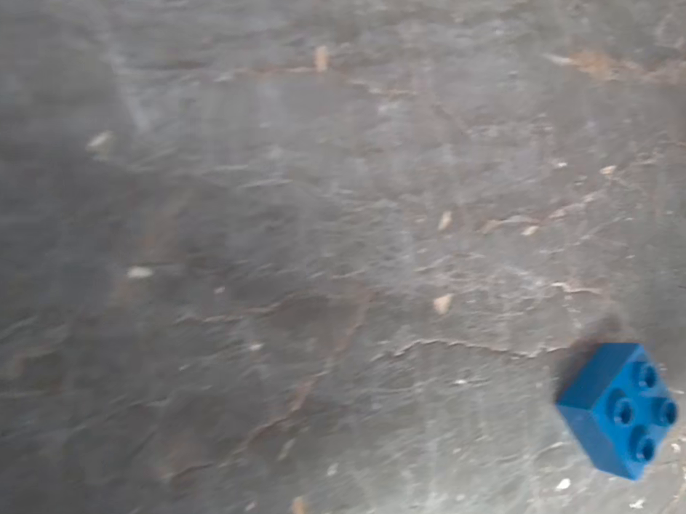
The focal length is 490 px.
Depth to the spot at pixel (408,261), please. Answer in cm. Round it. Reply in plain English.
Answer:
About 15 centimetres.
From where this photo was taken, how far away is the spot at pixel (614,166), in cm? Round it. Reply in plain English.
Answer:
It's about 18 centimetres away.
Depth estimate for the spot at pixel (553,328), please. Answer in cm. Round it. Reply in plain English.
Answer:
Roughly 16 centimetres from the viewpoint.
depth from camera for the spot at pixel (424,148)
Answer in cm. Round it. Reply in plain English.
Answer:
The depth is 15 centimetres.
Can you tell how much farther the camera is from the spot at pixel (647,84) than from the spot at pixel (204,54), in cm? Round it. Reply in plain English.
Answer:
by 5 centimetres
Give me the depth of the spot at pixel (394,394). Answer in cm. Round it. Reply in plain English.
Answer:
About 14 centimetres from the camera.
